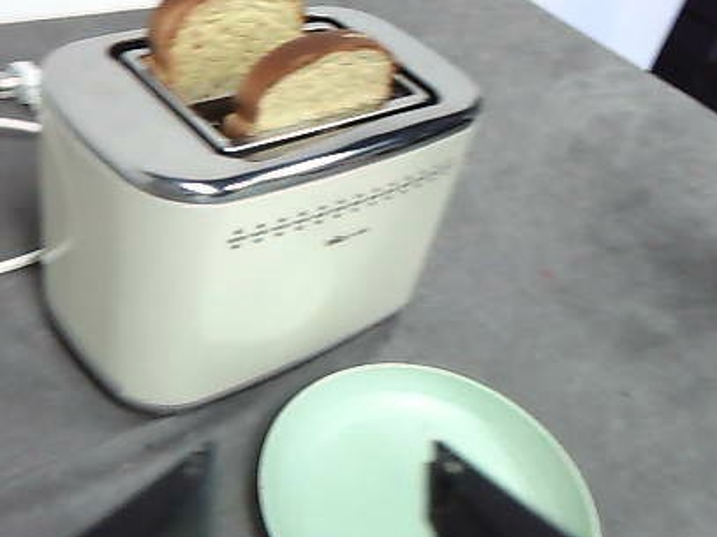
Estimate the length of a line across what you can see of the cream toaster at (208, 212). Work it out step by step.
Real size ≈ 25.1 cm
Edges: (43, 234), (454, 181)
Size in pixels = √((454 - 43)² + (234 - 181)²) = 414 px
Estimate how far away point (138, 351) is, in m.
0.443
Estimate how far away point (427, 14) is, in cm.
104.3
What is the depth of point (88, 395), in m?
0.493
